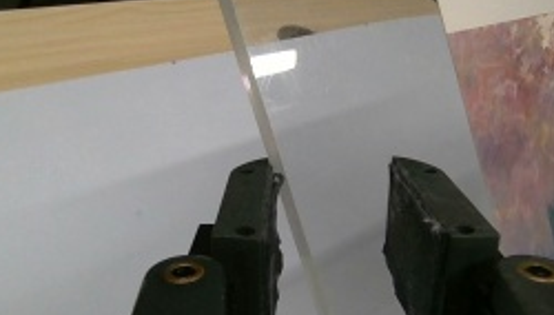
The z-distance from the camera to the surface at (521, 14) is 18.0 cm.
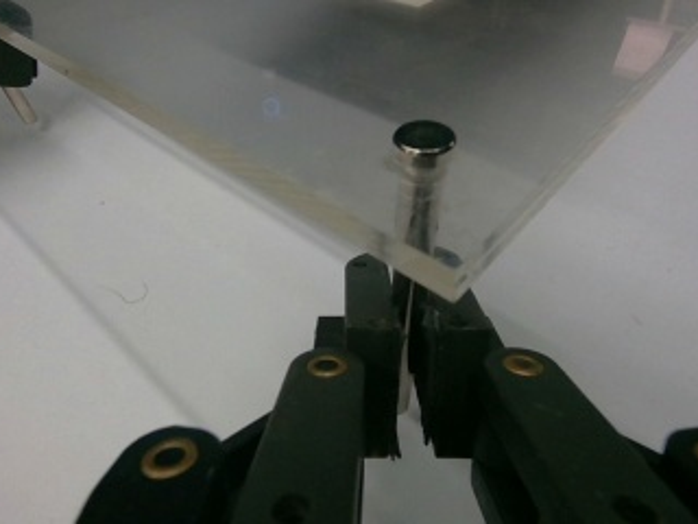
The z-distance from the camera to the surface at (243, 332) is 13.7 cm.
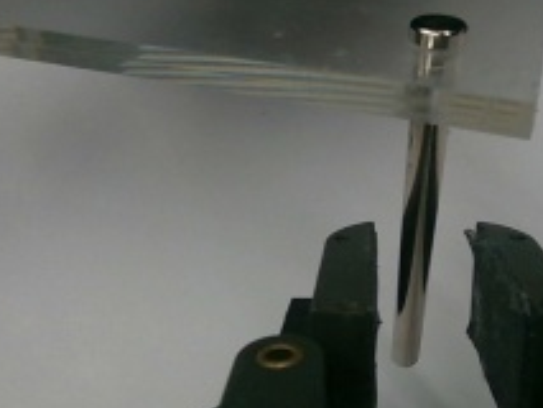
The z-distance from the camera to the surface at (141, 207) is 19.7 cm.
